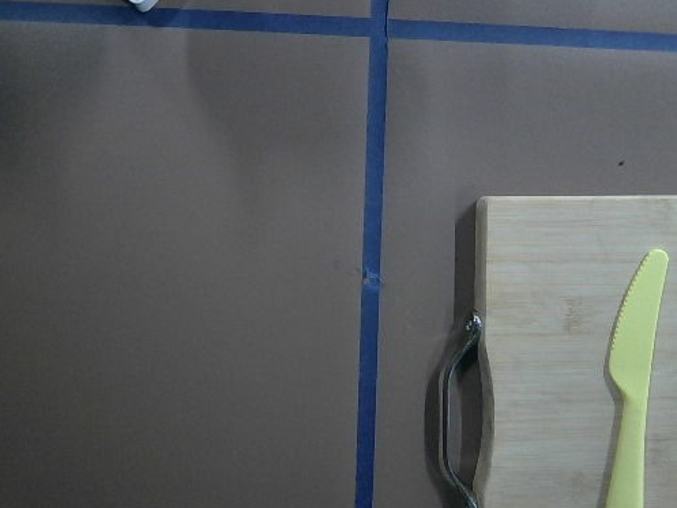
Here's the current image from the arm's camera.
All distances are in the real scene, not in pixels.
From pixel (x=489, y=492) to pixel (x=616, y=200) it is 17.0 centimetres.
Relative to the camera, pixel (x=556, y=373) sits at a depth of 34.0 centimetres.
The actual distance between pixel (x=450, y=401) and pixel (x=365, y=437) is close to 5.1 centimetres.
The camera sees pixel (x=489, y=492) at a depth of 34.2 centimetres.
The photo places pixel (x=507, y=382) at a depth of 33.9 centimetres.
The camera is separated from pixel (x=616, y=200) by 33.7 centimetres.
